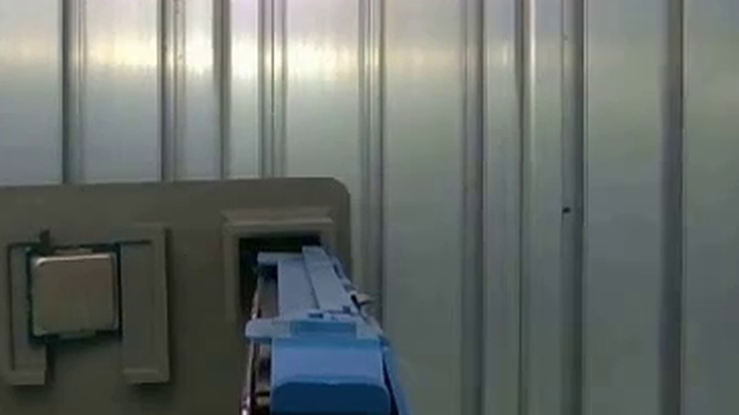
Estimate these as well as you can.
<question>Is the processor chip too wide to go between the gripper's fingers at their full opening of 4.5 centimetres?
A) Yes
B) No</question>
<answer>B) No</answer>
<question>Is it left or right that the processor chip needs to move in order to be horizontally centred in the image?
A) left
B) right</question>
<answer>B) right</answer>
